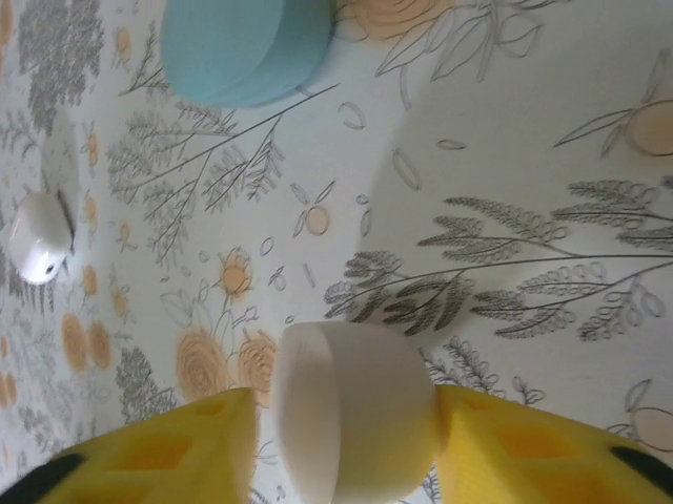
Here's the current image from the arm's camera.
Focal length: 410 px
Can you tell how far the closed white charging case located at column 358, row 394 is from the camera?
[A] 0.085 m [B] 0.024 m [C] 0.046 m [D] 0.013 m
[A]

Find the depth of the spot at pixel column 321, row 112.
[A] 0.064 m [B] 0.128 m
[B]

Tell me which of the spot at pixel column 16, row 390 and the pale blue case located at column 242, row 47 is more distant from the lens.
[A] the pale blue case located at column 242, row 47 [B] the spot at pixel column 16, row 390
[B]

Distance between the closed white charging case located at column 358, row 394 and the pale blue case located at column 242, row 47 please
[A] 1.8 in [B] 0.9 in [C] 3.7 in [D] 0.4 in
[C]

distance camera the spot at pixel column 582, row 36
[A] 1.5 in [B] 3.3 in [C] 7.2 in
[B]

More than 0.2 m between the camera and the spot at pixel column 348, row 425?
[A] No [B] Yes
[A]

